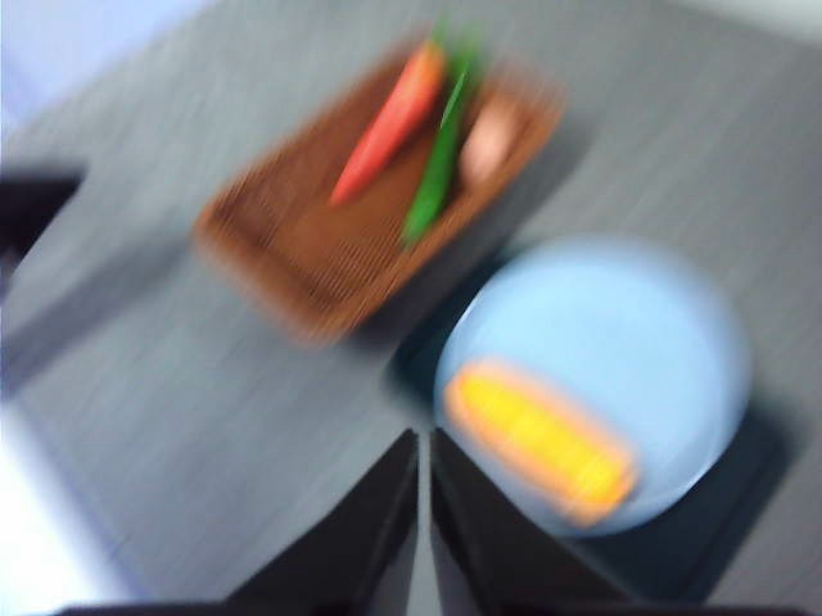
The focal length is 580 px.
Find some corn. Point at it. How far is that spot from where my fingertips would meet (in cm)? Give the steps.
Where the fingertips would meet: at (425, 445), depth: about 12.3 cm
Corn: at (540, 440), depth: about 37.7 cm
Ahead = object depth - fingertip depth = 37.7 - 12.3 = 25.4 cm
Right of the fingertips: about 7.6 cm
Down from the fingertips: about 5.8 cm
Straight-line distance = sqrt(ahead^2 + right^2 + down^2) = sqrt(25.4^2 + 7.6^2 + 5.8^2) = 27.1 cm
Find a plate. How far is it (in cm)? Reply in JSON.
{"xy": [629, 322], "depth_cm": 46.1}
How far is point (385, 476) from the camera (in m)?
0.097
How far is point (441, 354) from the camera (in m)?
0.471
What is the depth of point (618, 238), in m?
0.525
